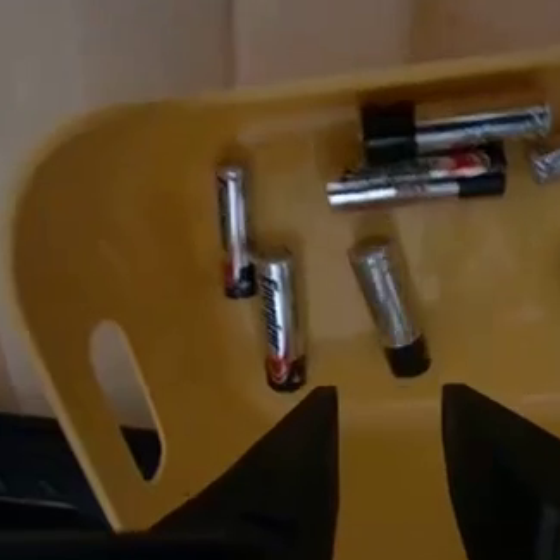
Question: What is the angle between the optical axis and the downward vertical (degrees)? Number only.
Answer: 28

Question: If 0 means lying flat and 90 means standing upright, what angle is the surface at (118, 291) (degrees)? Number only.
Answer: 82

